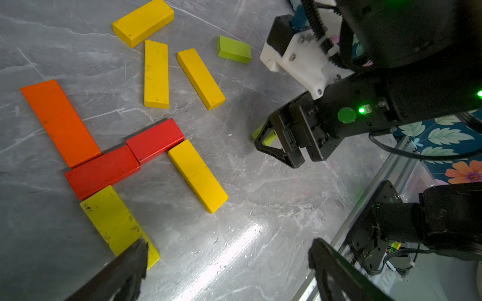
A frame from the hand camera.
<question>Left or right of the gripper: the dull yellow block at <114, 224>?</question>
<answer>left</answer>
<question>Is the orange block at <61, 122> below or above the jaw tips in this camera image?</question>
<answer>above</answer>
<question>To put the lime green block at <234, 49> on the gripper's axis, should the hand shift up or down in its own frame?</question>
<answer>up</answer>
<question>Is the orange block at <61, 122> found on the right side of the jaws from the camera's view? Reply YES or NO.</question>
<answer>NO</answer>
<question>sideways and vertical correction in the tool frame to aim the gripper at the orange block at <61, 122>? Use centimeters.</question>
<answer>left 17.5 cm, then up 3.5 cm</answer>
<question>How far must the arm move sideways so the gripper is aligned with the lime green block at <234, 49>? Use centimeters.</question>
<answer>right 0.3 cm</answer>
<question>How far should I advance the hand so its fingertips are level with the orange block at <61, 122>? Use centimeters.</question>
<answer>around 10.4 cm</answer>
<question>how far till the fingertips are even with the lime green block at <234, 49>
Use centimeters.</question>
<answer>around 27.8 cm</answer>
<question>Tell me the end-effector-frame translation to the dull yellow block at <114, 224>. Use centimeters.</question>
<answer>left 11.7 cm, then down 4.8 cm, then forward 5.7 cm</answer>
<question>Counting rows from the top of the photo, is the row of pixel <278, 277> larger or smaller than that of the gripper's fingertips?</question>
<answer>larger</answer>
